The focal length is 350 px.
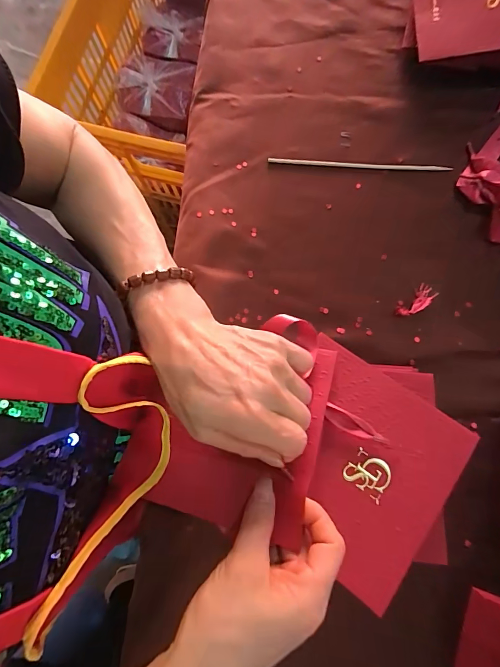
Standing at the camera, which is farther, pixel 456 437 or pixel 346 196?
pixel 346 196

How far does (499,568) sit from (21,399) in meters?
0.392

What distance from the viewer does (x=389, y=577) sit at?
0.761 ft

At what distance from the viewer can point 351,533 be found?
0.244 metres

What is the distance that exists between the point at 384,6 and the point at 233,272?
39.1cm

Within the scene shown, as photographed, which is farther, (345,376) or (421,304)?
(421,304)

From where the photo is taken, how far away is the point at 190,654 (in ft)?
0.573

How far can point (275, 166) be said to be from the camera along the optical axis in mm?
397

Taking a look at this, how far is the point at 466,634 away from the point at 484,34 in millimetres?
585

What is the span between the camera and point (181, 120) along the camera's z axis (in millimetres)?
727

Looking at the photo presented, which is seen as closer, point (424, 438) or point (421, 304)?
point (424, 438)

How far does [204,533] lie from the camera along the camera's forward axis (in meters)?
0.300

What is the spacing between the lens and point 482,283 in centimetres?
36.5

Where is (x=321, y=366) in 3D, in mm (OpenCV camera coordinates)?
(55, 26, 272)

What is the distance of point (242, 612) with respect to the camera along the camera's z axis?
182 mm

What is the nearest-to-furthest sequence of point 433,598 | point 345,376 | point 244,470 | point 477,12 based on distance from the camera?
point 244,470
point 345,376
point 433,598
point 477,12

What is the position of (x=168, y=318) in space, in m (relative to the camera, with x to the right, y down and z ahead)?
(-0.052, -0.009, 0.225)

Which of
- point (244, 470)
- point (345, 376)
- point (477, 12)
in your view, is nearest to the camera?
point (244, 470)

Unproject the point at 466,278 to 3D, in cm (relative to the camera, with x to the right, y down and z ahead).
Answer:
(22.7, -5.8, 36.6)

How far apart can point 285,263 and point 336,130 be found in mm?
171

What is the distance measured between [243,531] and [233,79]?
1.556ft

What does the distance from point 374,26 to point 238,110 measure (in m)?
0.198

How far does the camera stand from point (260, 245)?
0.379 metres
